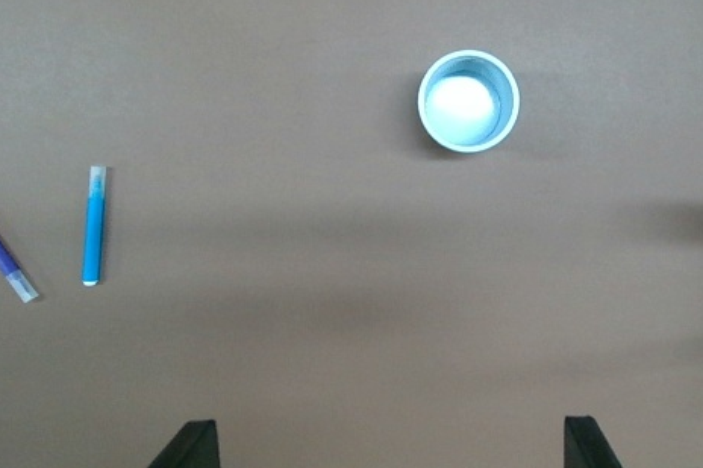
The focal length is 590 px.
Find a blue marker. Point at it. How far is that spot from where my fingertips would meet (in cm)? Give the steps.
Where the fingertips would meet: pixel (392, 427), depth ~ 16.4 cm
Blue marker: pixel (99, 173), depth ~ 62.6 cm
Ahead = object depth - fingertip depth = 62.6 - 16.4 = 46.2 cm
Right of the fingertips ~ -34.6 cm
Down from the fingertips ~ -10.4 cm
Straight-line distance = sqrt(ahead**2 + right**2 + down**2) = sqrt(46.2**2 + (-34.6)**2 + (-10.4)**2) = 58.6 cm
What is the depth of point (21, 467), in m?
0.676
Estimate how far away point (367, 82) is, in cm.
61.3
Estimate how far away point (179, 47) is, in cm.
61.1
